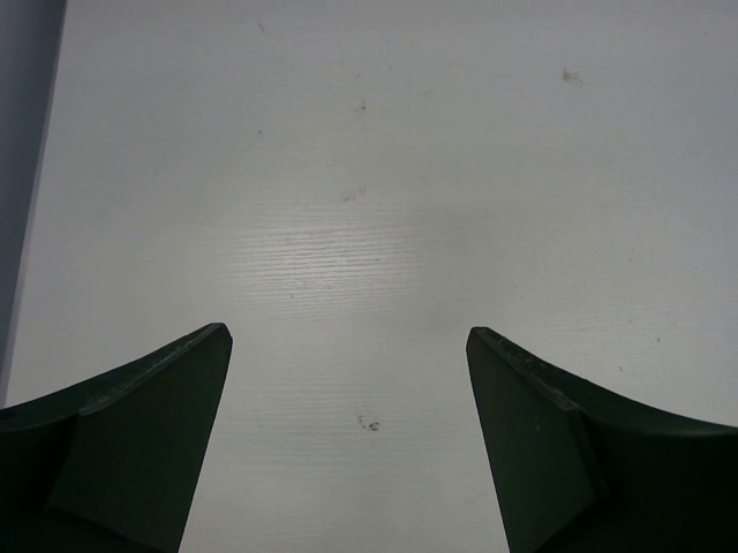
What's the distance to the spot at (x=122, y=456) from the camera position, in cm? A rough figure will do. about 9 cm
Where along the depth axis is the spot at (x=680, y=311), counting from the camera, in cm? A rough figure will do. about 35 cm
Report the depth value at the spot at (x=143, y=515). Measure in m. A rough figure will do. about 0.09 m
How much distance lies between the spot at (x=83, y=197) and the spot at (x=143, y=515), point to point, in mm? about 372 mm
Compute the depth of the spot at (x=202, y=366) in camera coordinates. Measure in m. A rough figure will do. about 0.13 m
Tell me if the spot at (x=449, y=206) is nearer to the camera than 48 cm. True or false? true
